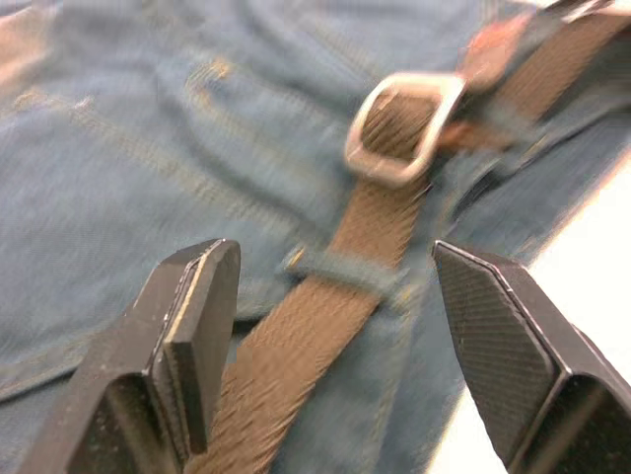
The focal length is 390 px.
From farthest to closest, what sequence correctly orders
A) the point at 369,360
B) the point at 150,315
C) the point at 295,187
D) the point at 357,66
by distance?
the point at 357,66 → the point at 295,187 → the point at 369,360 → the point at 150,315

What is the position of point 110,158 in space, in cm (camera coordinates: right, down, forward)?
(-10.5, -3.9, 19.6)

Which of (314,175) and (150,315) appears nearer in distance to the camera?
(150,315)

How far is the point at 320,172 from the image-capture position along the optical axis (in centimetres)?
18.9

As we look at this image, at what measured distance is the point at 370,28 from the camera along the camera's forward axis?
0.27 meters

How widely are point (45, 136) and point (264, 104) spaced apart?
119 mm

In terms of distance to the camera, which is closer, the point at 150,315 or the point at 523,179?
the point at 150,315

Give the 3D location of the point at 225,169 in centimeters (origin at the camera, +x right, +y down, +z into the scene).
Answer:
(-4.5, -3.2, 19.2)

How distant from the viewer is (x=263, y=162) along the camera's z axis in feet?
0.64

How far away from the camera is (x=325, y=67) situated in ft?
0.78

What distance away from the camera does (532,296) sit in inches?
2.62

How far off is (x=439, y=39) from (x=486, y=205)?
0.14m

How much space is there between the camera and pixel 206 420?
0.07 metres

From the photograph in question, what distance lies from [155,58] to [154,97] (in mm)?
39

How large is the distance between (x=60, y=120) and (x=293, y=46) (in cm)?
14.6

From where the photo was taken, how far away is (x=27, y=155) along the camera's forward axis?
0.20 meters

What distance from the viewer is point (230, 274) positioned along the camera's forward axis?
8.5 cm

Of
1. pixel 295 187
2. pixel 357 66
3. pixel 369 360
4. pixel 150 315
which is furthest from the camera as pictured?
pixel 357 66

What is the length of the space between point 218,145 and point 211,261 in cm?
13.8

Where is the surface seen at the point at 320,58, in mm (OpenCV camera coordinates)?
(3, -112, 245)

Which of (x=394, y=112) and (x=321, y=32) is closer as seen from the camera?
(x=394, y=112)

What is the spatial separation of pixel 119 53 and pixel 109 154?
3.60 inches

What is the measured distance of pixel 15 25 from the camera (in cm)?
24.9
